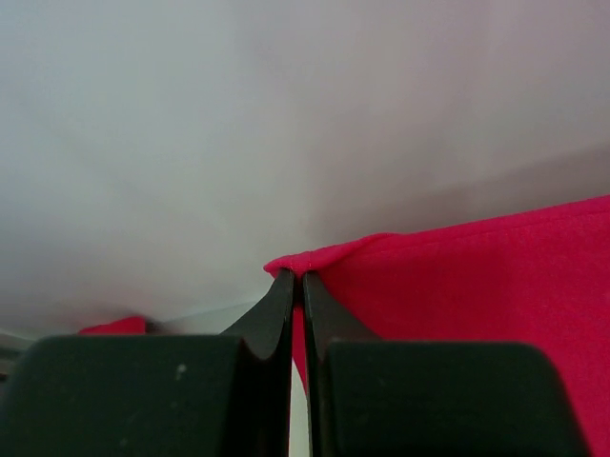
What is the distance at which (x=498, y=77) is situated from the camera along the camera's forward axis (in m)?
0.109

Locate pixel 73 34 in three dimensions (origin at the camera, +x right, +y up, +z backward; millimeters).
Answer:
(-58, 49, -92)

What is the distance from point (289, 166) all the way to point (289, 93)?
0.107 feet

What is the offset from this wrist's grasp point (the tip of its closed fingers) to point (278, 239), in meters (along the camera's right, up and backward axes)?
(-0.010, 0.014, -0.038)

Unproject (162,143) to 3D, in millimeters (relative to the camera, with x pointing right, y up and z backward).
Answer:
(-48, 29, -125)

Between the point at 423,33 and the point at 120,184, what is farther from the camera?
the point at 120,184

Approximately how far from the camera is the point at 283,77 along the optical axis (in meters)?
0.105

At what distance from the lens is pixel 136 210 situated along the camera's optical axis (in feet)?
0.519

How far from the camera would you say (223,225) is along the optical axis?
0.173 meters

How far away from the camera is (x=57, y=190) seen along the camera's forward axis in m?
0.143

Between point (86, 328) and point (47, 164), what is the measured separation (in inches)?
7.80

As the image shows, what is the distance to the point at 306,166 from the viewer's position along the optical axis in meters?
0.139

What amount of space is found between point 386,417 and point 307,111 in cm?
10.1

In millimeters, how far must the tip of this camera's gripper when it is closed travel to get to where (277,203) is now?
33

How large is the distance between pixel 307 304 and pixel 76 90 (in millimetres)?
89

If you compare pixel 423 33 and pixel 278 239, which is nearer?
pixel 423 33

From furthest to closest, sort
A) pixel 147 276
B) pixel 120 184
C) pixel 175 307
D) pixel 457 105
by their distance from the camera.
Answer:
pixel 175 307 > pixel 147 276 > pixel 120 184 > pixel 457 105

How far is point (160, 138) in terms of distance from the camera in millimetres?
123

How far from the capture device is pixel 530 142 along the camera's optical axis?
0.134 m

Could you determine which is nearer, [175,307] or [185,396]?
[185,396]

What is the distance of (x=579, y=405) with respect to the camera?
0.479 feet

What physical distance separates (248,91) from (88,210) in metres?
0.094

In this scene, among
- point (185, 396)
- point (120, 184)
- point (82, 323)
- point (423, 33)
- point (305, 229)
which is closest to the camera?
point (185, 396)

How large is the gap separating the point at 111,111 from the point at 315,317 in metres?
0.087

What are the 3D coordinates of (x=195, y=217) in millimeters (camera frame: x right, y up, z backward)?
(-49, 6, -165)

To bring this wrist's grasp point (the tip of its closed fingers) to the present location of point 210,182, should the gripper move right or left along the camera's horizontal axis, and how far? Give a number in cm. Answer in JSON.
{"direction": "left", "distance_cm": 3.4}

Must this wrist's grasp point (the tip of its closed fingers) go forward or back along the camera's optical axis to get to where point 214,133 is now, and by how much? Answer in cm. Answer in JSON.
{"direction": "back", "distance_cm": 2.7}
